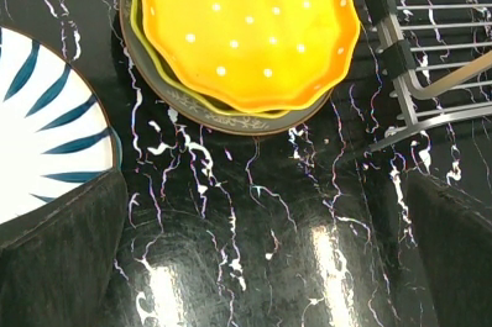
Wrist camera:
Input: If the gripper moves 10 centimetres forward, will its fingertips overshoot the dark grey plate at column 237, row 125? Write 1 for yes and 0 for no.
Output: 0
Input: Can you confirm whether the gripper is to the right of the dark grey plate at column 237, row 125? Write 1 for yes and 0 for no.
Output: 1
